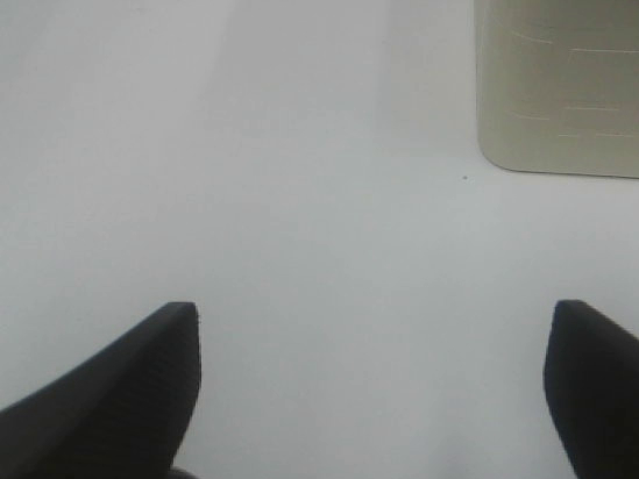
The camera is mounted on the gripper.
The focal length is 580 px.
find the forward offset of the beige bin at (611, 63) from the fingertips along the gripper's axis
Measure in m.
Around 0.26 meters
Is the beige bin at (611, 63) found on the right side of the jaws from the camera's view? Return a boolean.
True
